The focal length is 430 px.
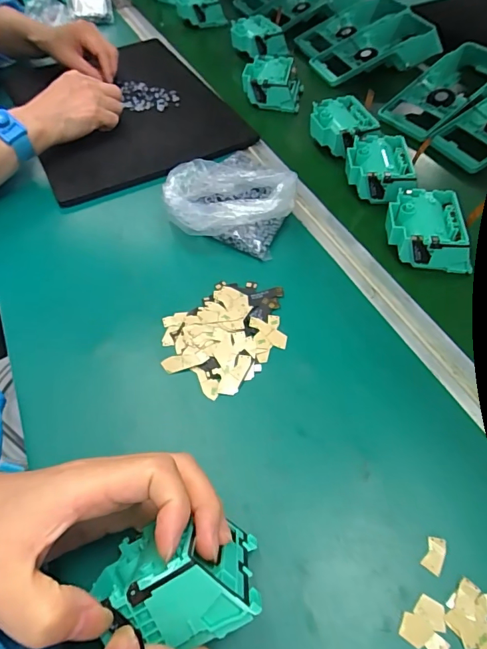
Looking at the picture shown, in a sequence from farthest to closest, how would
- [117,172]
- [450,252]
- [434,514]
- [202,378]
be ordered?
[117,172], [450,252], [202,378], [434,514]

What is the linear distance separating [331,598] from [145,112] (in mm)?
587

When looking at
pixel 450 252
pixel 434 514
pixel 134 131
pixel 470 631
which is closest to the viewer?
pixel 470 631

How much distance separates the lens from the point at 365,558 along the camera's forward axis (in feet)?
0.86

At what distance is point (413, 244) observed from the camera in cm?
38.9

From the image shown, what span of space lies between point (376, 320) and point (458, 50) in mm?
483

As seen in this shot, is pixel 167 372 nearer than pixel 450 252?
Yes

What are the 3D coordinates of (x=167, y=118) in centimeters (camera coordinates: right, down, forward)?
(-10.3, -27.9, 57.5)

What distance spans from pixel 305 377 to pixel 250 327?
2.48 inches

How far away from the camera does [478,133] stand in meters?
0.53

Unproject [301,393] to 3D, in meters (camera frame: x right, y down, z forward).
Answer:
(0.044, 0.053, 0.326)

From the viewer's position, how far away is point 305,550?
0.863 feet

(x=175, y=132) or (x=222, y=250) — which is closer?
(x=222, y=250)

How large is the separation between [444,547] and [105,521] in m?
0.21

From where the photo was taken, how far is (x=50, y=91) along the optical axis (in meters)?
0.48

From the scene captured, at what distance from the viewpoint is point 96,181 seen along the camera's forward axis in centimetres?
48.2

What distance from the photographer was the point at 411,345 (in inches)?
13.88

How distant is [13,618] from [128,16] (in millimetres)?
987

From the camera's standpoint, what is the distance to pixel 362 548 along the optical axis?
264 mm

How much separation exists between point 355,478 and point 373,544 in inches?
1.57

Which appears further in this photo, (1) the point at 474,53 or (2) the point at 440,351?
(1) the point at 474,53

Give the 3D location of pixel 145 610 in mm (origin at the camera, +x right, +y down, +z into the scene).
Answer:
(-44, 128, 192)

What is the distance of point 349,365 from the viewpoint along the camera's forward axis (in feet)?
1.12
